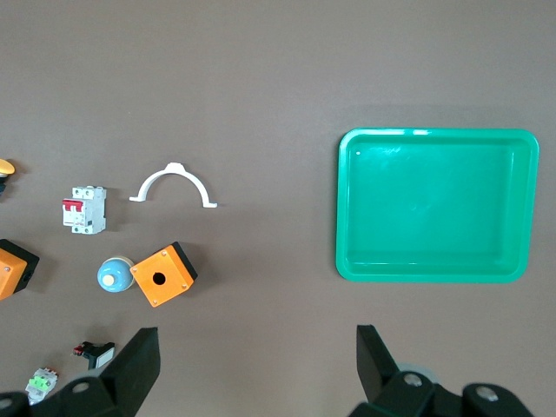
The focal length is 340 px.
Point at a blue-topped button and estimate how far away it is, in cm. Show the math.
Pixel: (115, 277)
Edges: (114, 257), (116, 292)
Size in pixels = √((116 − 114)² + (292 − 257)²) = 35 px
Physical size ≈ 6.1 cm
Distance from the camera = focal length × physical size / size in pixels = 340 × 6.1 / 35 = 59.3 cm
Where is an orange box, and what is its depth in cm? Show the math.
Pixel: (165, 275)
Edges: (141, 289), (188, 261)
Size in pixels = √((188 − 141)² + (289 − 261)²) = 55 px
Physical size ≈ 8.9 cm
Distance from the camera = focal length × physical size / size in pixels = 340 × 8.9 / 55 = 55.0 cm
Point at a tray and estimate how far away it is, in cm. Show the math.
Pixel: (435, 201)
Edges: (337, 203), (532, 207)
Size in pixels = √((532 − 337)² + (207 − 203)²) = 195 px
Physical size ≈ 33.0 cm
Distance from the camera = focal length × physical size / size in pixels = 340 × 33.0 / 195 = 57.5 cm
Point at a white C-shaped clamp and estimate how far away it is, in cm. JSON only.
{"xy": [172, 168], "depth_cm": 58.0}
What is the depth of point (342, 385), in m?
0.643
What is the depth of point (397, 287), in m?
0.615
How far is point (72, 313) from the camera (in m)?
0.635
